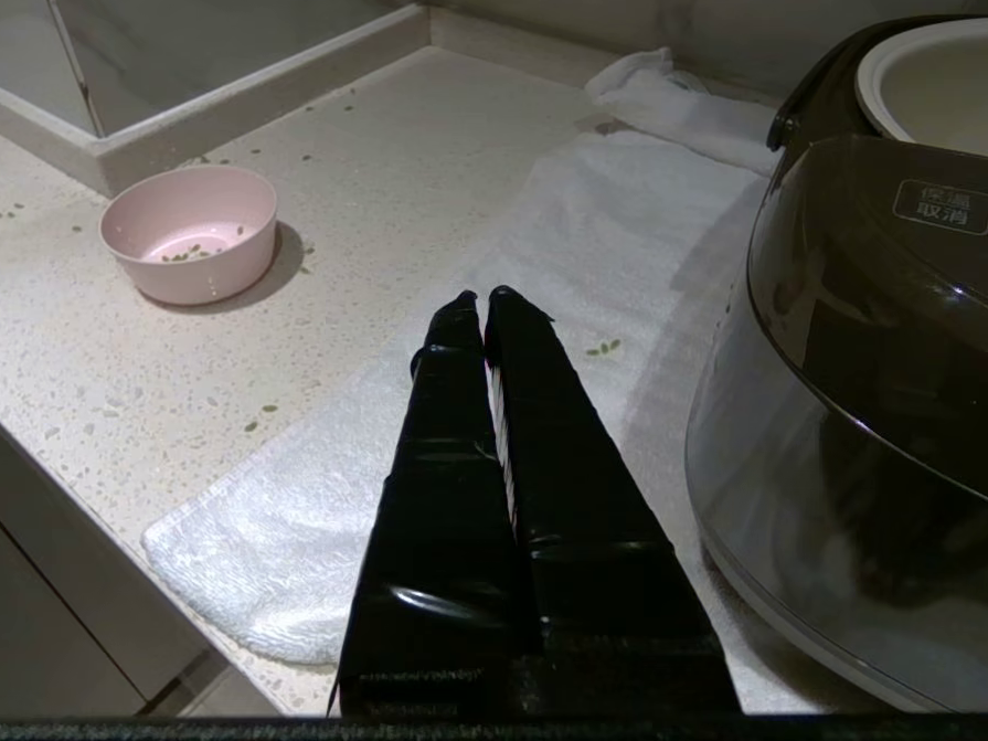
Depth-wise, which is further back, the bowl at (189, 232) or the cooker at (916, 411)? The bowl.
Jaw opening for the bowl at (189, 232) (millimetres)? 118 millimetres.
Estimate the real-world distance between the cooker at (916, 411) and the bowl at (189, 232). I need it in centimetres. 48.3 centimetres.
